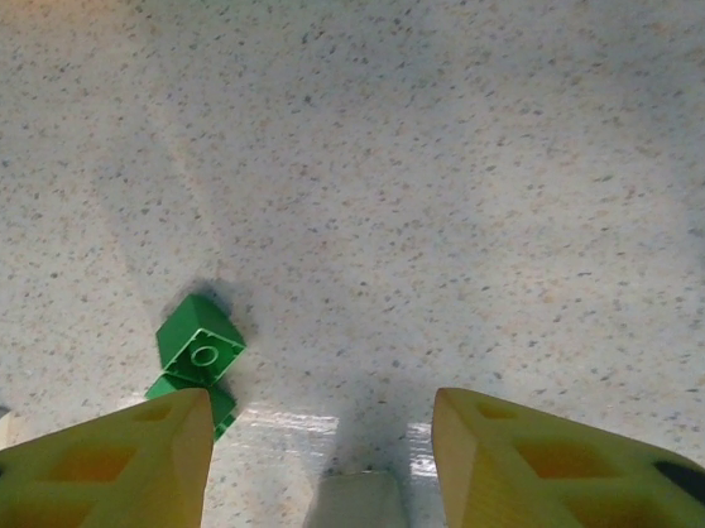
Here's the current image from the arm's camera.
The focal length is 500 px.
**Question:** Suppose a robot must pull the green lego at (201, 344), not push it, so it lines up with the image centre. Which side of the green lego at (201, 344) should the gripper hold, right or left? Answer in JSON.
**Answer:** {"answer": "right"}

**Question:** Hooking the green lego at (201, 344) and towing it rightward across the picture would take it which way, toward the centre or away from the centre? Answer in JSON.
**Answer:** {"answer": "toward the centre"}

